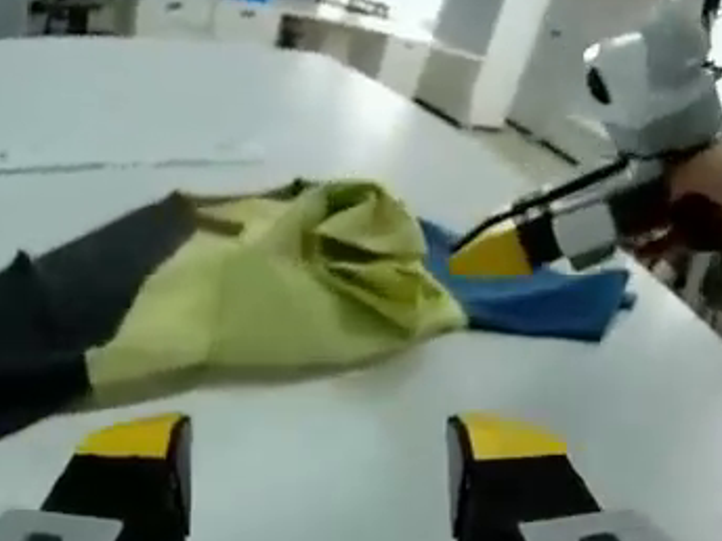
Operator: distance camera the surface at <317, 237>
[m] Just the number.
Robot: 0.25
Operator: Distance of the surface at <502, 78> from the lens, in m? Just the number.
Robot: 4.11
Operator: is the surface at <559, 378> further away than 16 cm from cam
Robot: yes
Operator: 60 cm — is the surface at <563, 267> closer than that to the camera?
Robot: yes
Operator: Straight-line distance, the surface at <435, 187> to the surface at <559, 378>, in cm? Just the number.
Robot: 29
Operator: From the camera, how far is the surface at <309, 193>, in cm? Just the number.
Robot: 27
